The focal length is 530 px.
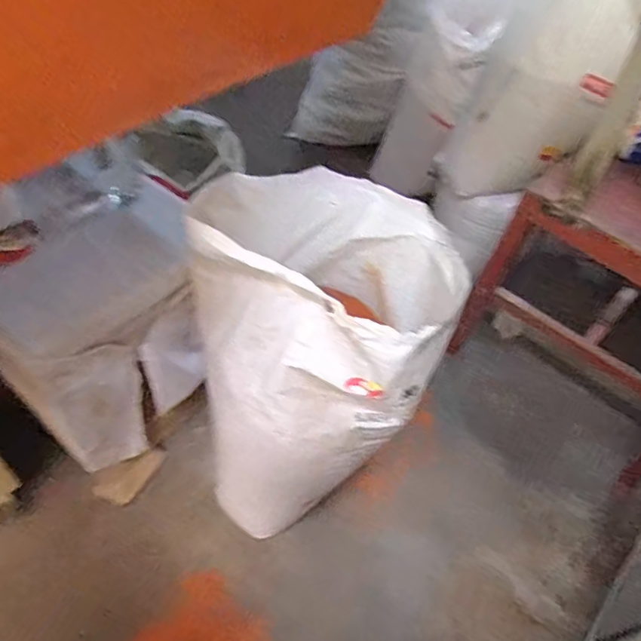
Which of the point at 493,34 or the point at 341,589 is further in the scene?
the point at 493,34

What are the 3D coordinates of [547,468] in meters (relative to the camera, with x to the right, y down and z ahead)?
(0.521, 0.341, 1.229)

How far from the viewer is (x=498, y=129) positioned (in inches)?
50.16

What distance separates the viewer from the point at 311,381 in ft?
2.58

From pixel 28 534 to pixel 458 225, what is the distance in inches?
50.23

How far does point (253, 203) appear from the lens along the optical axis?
2.662 feet

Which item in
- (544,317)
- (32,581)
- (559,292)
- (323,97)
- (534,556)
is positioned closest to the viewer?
(32,581)

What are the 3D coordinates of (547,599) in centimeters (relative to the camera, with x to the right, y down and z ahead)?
(44.9, 55.3, 106.0)

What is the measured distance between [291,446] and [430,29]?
1.23 m

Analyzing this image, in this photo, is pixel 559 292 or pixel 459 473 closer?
pixel 459 473

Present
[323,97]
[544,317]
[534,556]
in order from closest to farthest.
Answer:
[534,556] < [544,317] < [323,97]

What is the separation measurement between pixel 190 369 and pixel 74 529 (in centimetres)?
40.3

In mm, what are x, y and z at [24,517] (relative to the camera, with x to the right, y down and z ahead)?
(-585, 390, 1057)

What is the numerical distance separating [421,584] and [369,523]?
15.1 centimetres

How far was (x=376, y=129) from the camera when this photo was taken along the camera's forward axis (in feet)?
5.92

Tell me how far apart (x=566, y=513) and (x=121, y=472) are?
96.8 centimetres

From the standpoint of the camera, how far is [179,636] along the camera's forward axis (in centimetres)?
95.8

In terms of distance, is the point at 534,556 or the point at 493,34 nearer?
the point at 534,556

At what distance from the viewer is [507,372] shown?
135.1 cm

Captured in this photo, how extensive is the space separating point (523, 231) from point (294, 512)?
72.7 centimetres

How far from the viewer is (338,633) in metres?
1.00

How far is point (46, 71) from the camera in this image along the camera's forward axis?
0.36 m

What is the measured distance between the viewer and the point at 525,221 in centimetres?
107.5
